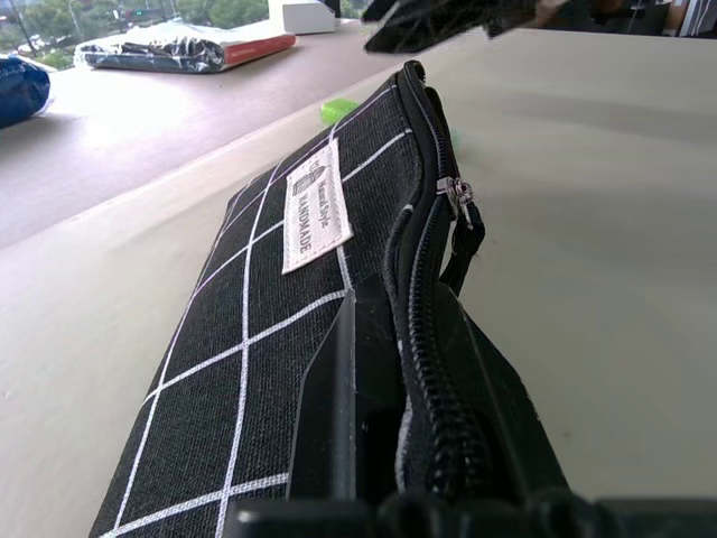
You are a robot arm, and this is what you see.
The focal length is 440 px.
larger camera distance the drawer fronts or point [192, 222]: not in this picture
